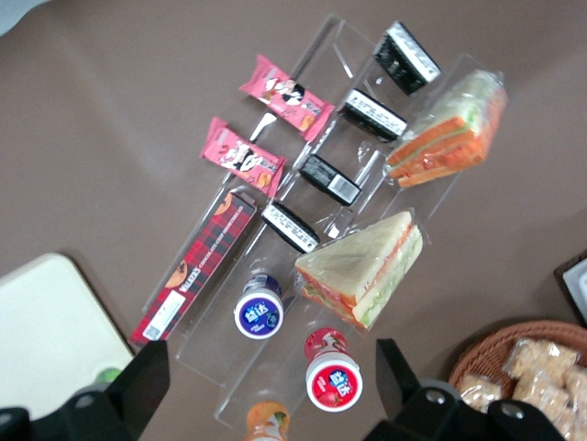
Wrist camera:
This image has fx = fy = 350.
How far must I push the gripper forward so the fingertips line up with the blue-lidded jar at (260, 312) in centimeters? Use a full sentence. Moving straight along its axis, the tool tip reaches the level of the blue-lidded jar at (260, 312) after 23.0 cm.
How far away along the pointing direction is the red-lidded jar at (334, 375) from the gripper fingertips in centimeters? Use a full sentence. The along-axis distance from the fingertips to the red-lidded jar at (334, 375) works out to 17.1 cm.
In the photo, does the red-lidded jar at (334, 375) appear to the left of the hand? nope
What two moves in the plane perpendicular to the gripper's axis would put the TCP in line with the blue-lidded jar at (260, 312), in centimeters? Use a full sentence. To center the blue-lidded jar at (260, 312) on the tool axis, the gripper moves 3.3 cm left and 7.9 cm down.
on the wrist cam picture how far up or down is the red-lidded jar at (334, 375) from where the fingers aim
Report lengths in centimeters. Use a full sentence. Aligning the fingers with the red-lidded jar at (334, 375), as seen in the wrist camera, takes a vertical move of 11.8 cm down.
